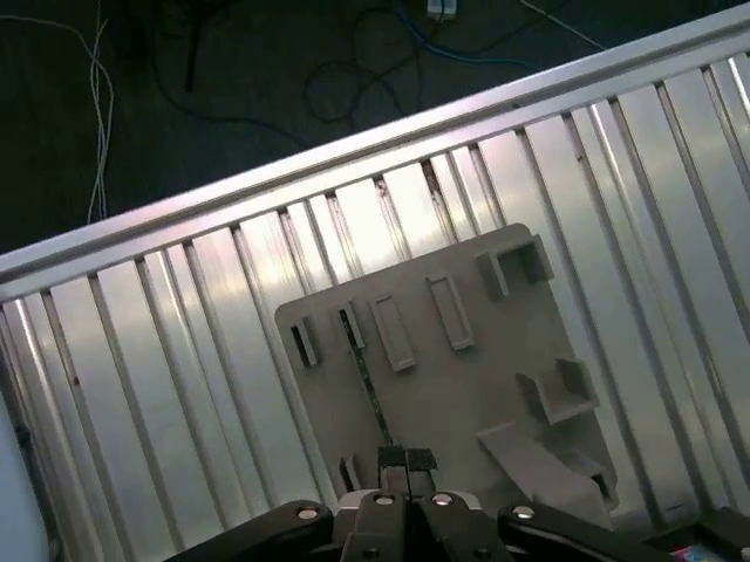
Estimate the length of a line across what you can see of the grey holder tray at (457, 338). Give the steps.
Real span ≈ 19.9 cm
Opposite edges: (324, 457), (584, 366)
Span in pixels = √((584 - 324)² + (457 - 366)²) = 275 px
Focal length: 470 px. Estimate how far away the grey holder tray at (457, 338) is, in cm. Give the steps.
Depth = focal length · real span / span in pixels = 470 · 19.9 / 275 = 34.0 cm
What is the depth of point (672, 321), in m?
0.360
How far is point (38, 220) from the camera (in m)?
1.187
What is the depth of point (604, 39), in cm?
120.0
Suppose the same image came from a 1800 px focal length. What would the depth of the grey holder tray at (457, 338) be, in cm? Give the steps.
Depth = focal length · real span / span in pixels = 1800 · 19.9 / 275 = 130.3 cm
